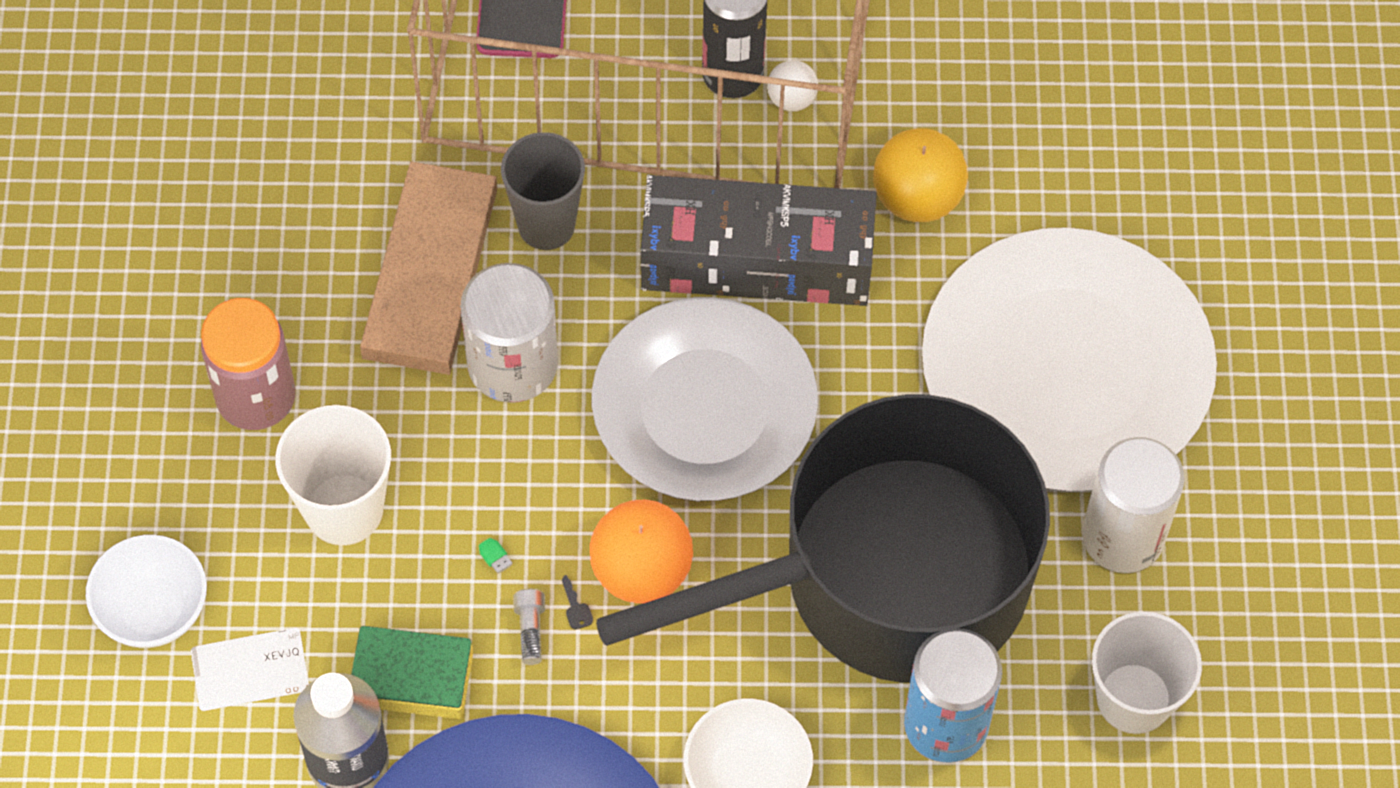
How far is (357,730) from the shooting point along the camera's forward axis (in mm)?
2523

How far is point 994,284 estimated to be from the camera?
2.805 meters

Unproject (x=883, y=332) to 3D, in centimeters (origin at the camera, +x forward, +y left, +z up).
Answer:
(279.7, -15.1, 5.1)

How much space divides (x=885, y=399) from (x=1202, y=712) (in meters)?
0.349

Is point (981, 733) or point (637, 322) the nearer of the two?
point (981, 733)

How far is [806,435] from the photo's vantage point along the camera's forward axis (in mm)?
2733

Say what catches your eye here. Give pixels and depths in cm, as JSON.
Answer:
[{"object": "ball", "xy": [793, 94], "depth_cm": 285.6}, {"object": "jar", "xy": [247, 364], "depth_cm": 264.8}]

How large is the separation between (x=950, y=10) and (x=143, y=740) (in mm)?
934

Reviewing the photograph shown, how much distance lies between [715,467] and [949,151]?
329mm

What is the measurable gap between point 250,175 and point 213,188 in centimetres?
3.3

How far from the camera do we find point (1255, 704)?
265.7 cm

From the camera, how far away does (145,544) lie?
8.779 feet

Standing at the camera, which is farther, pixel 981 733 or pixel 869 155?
pixel 869 155

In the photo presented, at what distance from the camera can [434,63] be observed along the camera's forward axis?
9.377 ft

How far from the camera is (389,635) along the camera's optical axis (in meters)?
2.643

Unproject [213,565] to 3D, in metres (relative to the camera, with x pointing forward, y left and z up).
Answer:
(2.700, 0.387, -0.136)

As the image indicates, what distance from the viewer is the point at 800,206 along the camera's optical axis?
276.6cm
